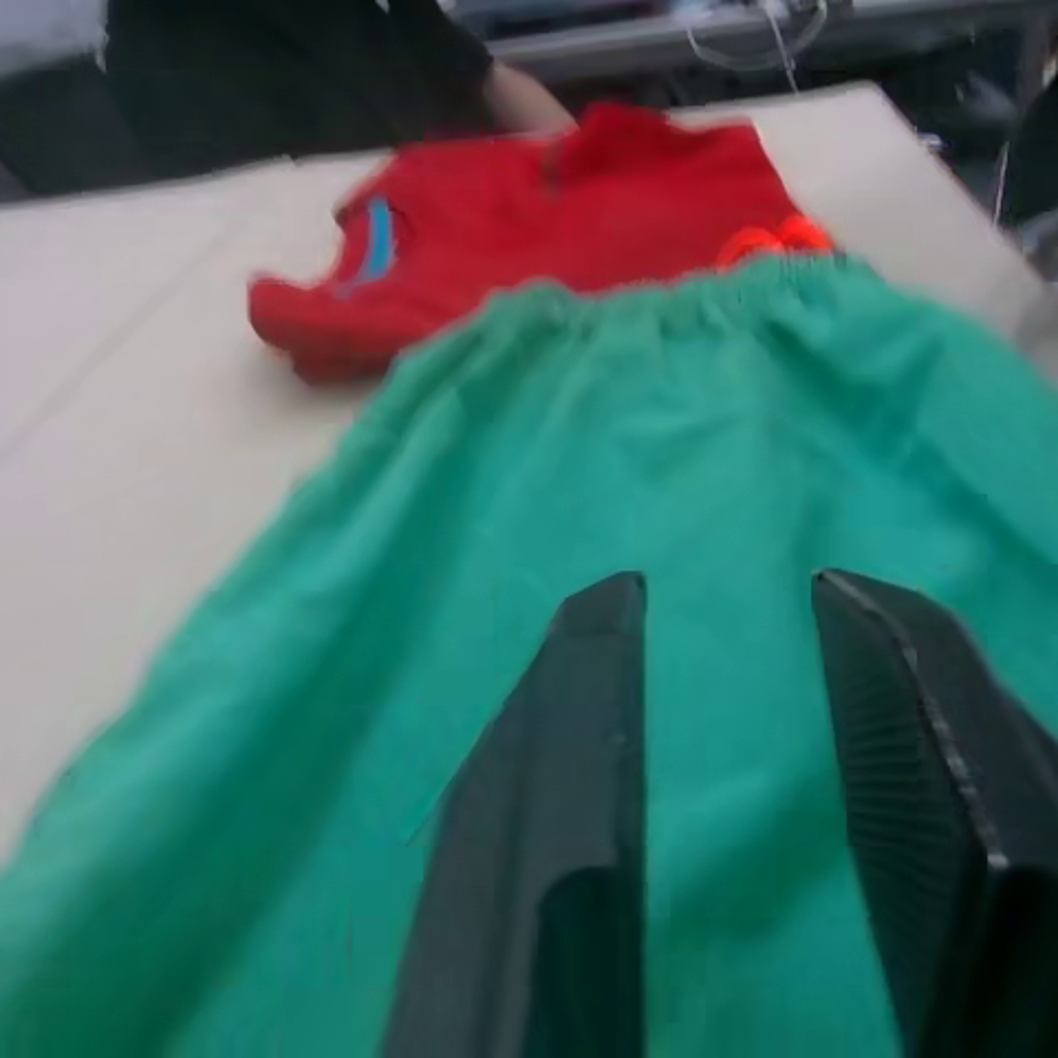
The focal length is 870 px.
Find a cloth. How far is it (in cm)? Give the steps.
Pixel: (221, 82)
Edges: (113, 88), (479, 88)
Apparent size = 479 - 113 = 366 px
True size ≈ 35.3 cm
Distance = focal length × true size / apparent size = 870 × 35.3 / 366 = 83.9 cm
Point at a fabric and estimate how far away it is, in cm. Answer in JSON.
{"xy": [754, 428], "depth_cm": 23.4}
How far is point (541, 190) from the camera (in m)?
0.46
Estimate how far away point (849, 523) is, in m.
0.20
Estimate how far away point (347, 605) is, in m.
0.19
